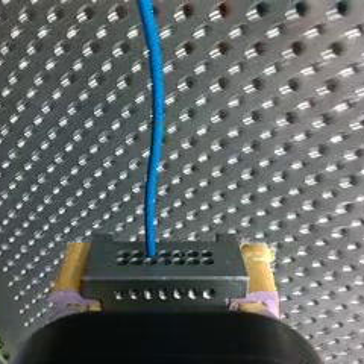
Quick one: the surface at column 97, row 82 or the surface at column 21, row 166, which is farther out from the camera?
=> The surface at column 21, row 166.
Which is the far one, the surface at column 249, row 75 or the surface at column 0, row 331?
=> The surface at column 0, row 331.
Given 60 centimeters, is the surface at column 143, row 132 nearer the camera than that? Reply YES or NO.
=> YES.
Estimate how far from the lens the surface at column 62, row 29 is. [centimetres]
=> Around 28.0 centimeters.
Give me the range from the camera to the surface at column 200, row 50. [centimetres]
=> Around 26.5 centimeters.
How much is the distance from the surface at column 143, row 132 to the surface at column 97, row 82? [centimetres]
=> Around 4.4 centimeters.
If I drew a straight line from the surface at column 200, row 50 to the surface at column 62, row 29, how long would it be? [centimetres]
=> Around 8.7 centimeters.
